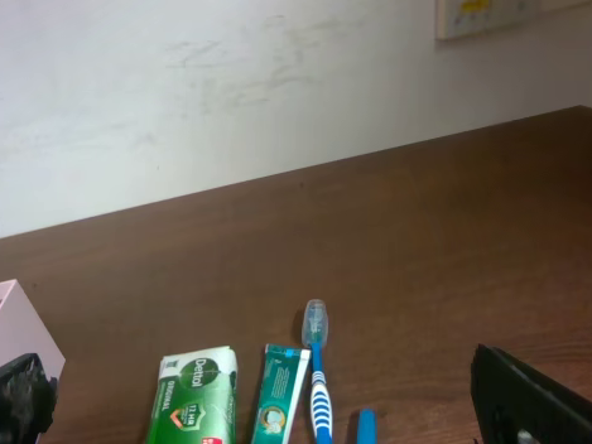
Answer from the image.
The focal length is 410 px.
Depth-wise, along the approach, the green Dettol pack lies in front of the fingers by 0.098m.
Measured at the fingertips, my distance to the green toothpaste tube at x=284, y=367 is 0.210m.
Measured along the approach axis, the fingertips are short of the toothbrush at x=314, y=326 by 0.179m.
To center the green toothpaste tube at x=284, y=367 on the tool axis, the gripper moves 0.029m to the right and 0.142m down.
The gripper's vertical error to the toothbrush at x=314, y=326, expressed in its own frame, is 0.127m down.
